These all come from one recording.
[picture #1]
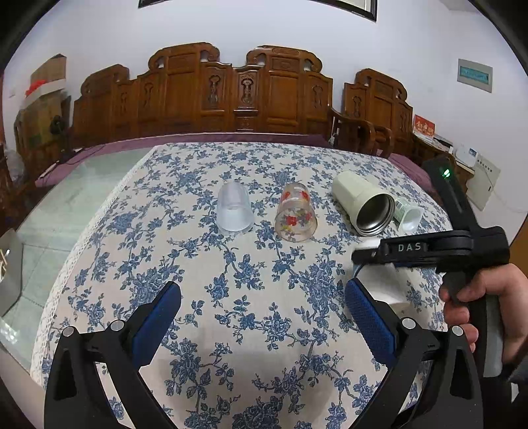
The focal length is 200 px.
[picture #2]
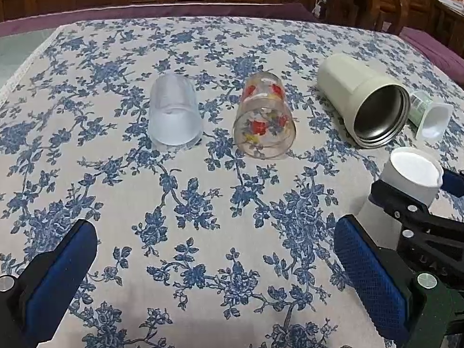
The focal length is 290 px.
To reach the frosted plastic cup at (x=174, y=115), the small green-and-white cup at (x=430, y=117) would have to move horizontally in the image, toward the left.
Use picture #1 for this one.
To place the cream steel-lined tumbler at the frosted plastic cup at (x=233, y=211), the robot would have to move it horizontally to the left in the image.
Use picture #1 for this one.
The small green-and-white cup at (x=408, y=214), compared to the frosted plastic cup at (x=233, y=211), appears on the right side in the image.
